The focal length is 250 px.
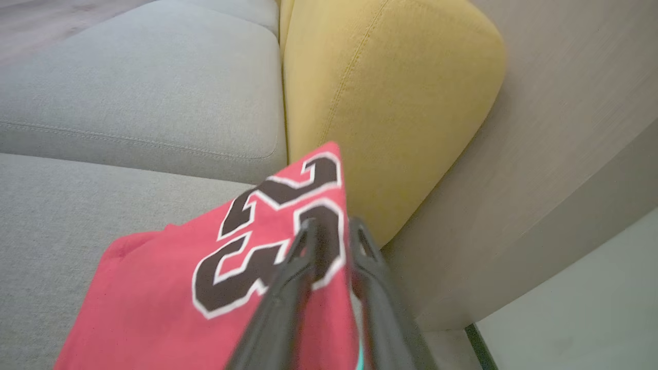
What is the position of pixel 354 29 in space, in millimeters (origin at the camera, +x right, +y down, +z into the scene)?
(37, -259, 367)

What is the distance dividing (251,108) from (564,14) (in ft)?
1.984

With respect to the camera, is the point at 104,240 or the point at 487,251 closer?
the point at 104,240

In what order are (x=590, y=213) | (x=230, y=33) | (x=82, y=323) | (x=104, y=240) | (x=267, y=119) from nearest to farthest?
(x=82, y=323) < (x=104, y=240) < (x=590, y=213) < (x=267, y=119) < (x=230, y=33)

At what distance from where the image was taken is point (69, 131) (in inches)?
15.38

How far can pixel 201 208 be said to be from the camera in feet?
1.095

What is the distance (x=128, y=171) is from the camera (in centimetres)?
35.0

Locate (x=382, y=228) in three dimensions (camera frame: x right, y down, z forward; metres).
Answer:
(0.122, 0.055, 0.585)

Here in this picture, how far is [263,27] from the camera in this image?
4.567 ft

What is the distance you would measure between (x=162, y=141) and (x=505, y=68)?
587 mm

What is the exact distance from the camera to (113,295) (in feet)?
0.572

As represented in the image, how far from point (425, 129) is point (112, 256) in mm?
440

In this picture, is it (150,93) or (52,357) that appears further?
(150,93)

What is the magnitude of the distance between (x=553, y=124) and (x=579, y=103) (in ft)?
0.128

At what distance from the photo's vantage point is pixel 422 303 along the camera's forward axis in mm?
573

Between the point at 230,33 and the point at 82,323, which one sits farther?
the point at 230,33

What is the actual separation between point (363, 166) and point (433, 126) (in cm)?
13.3

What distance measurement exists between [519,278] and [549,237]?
0.136 meters

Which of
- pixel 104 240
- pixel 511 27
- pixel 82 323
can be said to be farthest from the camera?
pixel 511 27

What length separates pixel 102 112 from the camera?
1.403ft

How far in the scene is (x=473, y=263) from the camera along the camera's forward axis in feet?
1.550

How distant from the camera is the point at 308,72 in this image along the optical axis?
0.540 meters

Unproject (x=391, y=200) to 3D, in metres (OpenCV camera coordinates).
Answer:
(0.129, -0.011, 0.525)
